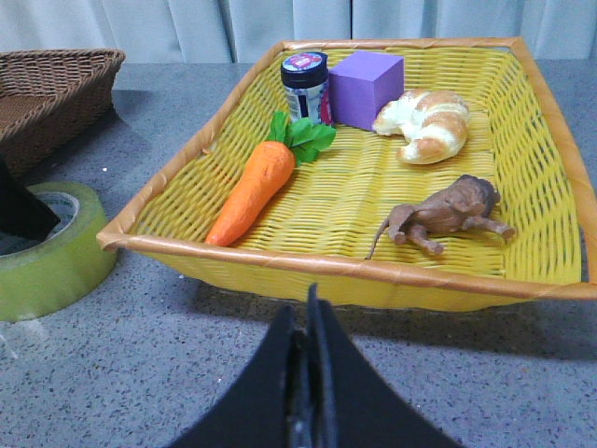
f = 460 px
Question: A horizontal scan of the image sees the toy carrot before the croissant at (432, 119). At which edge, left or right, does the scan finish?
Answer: right

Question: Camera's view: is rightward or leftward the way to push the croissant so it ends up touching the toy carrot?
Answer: leftward

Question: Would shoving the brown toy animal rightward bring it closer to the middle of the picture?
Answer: no

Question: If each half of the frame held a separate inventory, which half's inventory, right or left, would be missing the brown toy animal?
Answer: left

